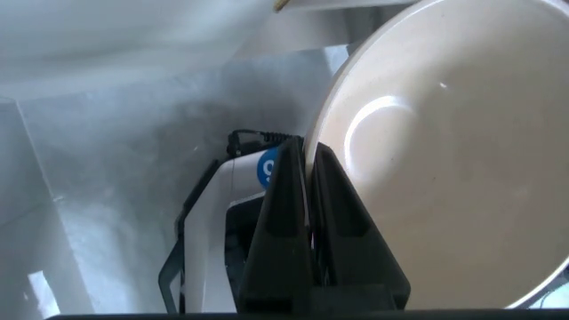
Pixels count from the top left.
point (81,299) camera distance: 67.4cm.
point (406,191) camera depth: 15.9cm.
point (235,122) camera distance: 81.7cm.
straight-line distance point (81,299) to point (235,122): 57.7cm.
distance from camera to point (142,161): 72.9cm.
